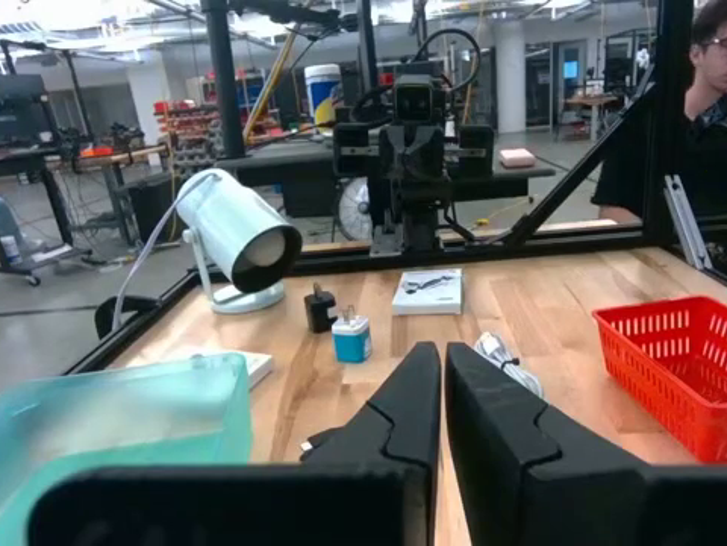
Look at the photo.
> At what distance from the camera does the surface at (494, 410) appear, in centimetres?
I'd estimate 7.1 centimetres.
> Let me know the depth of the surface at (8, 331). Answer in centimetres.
I'd say 262.1 centimetres.
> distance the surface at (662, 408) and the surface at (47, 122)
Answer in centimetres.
Approximately 395.5 centimetres.
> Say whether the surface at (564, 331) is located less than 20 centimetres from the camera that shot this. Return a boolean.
False
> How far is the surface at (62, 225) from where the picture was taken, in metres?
That's 3.487 metres.
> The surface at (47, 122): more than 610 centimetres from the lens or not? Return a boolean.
False
